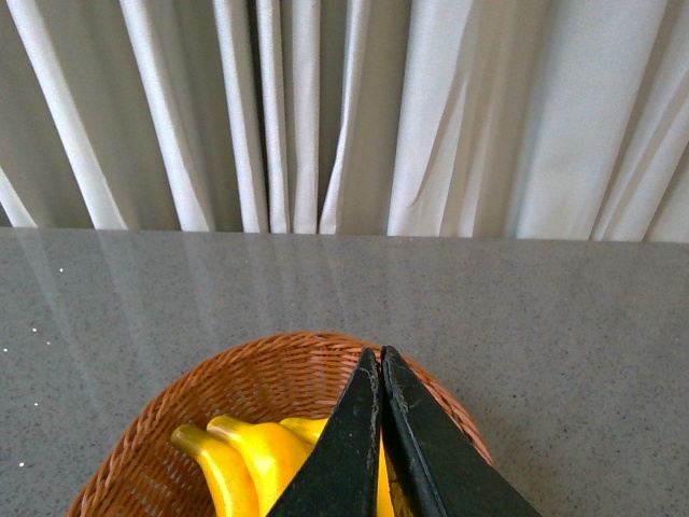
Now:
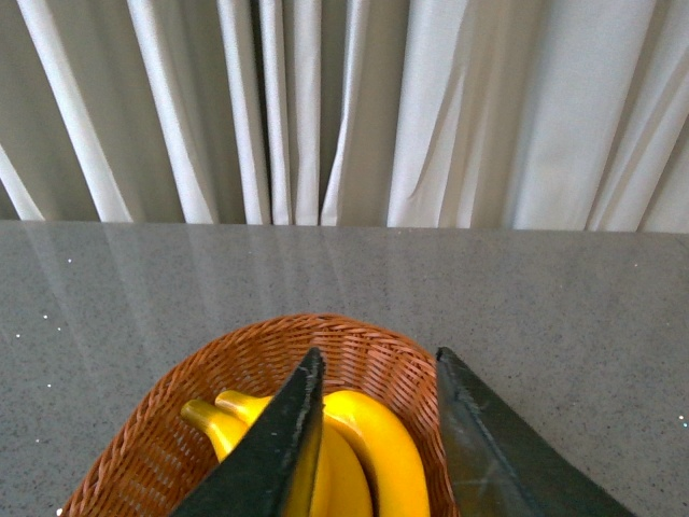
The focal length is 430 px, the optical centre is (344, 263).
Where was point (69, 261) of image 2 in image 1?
[61, 270]
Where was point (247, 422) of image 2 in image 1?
[241, 449]
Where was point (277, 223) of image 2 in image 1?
[274, 231]
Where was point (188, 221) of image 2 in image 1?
[184, 229]
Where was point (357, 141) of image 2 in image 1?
[357, 148]
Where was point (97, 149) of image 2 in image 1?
[90, 155]
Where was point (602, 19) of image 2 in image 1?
[610, 25]
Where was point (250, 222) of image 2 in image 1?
[247, 230]
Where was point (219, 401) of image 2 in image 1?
[210, 427]
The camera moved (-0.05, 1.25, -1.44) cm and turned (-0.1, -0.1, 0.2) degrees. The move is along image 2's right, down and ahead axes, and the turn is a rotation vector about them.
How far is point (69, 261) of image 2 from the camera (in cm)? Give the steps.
In image 1: (61, 270)
Lens distortion: small
With the camera's turn undone = (61, 270) rotated by (0.1, 0.1, -0.2) degrees = (62, 270)
Disparity in y = 270 − 261 = 9 px, too small to triangulate
Depth by eye ≈ 56.1 cm
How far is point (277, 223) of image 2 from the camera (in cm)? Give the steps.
In image 1: (274, 231)
Lens distortion: small
With the camera's turn undone = (274, 231) rotated by (0.1, 0.1, -0.2) degrees = (275, 230)
Disparity in y = 230 − 223 = 7 px, too small to triangulate
Depth by eye ≈ 64.0 cm
